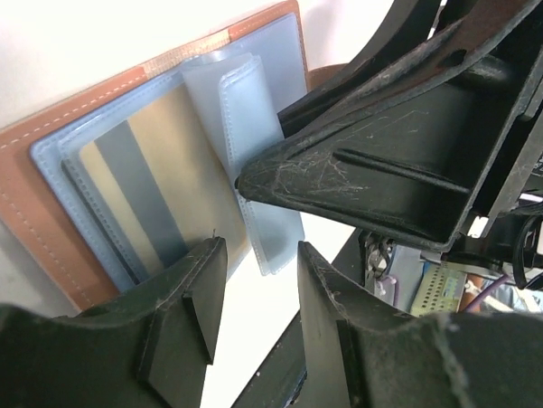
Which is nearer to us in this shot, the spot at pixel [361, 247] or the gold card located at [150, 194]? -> gold card located at [150, 194]
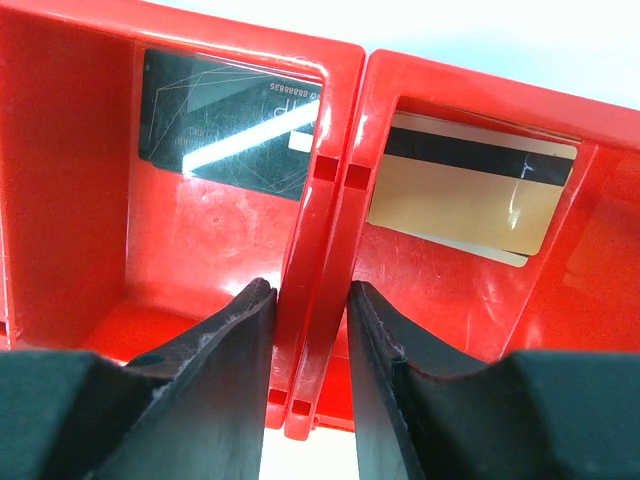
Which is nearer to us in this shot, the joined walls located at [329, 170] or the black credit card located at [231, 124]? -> joined walls
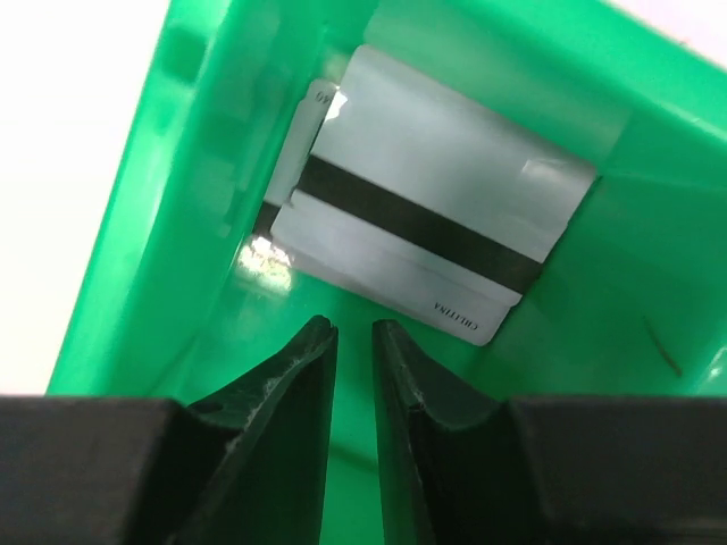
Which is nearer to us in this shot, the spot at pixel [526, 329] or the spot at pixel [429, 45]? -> spot at pixel [429, 45]
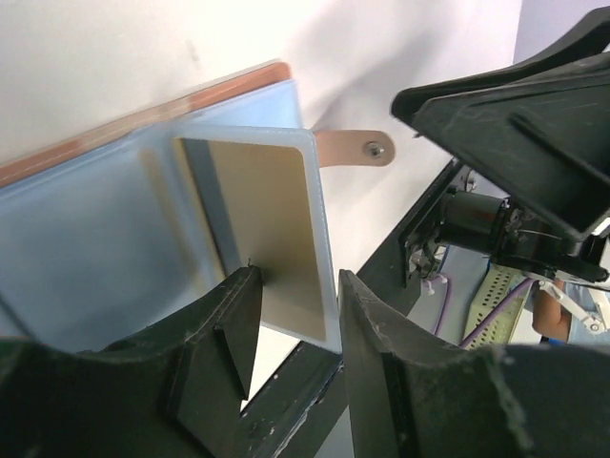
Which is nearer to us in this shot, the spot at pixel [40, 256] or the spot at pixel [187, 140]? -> spot at pixel [40, 256]
